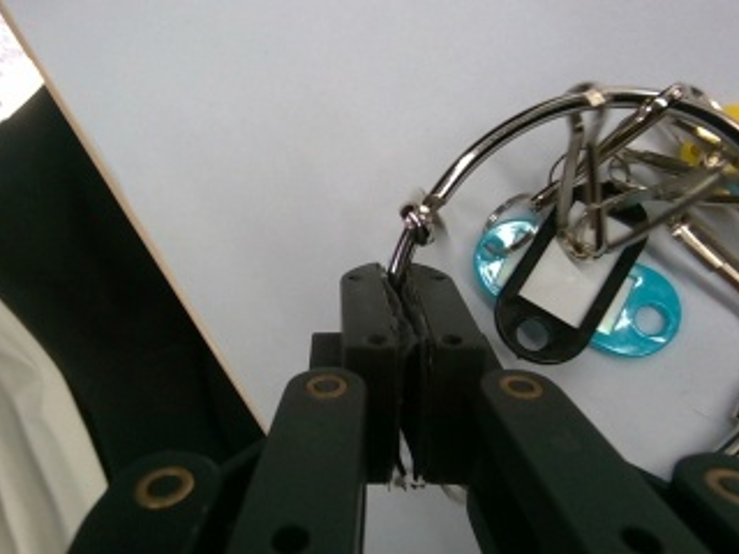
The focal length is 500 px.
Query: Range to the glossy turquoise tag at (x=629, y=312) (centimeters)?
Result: 11.9
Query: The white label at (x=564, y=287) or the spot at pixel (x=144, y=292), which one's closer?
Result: white label at (x=564, y=287)
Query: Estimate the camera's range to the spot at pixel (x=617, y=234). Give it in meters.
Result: 0.112
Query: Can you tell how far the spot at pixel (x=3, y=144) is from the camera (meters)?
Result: 0.303
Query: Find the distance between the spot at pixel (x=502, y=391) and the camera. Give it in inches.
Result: 2.8
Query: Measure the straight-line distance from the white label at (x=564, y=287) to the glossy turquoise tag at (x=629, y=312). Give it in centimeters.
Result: 1.7
